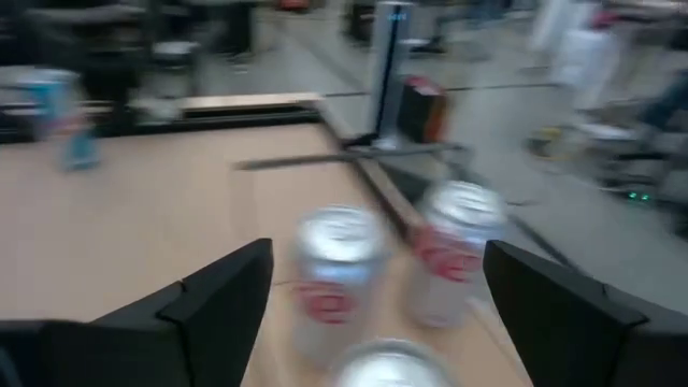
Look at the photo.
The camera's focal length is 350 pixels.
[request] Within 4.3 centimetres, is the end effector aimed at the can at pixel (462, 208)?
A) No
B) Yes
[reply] A)
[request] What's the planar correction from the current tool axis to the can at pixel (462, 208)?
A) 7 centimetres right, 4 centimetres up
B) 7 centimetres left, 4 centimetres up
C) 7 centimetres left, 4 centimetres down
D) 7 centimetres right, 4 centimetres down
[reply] D)
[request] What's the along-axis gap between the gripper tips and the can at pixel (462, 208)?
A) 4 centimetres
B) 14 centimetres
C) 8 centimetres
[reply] B)
